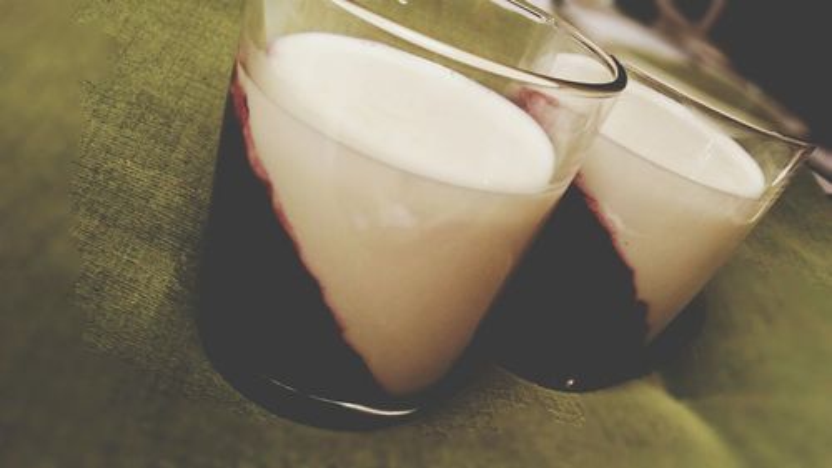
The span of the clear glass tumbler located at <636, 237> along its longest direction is 8cm.
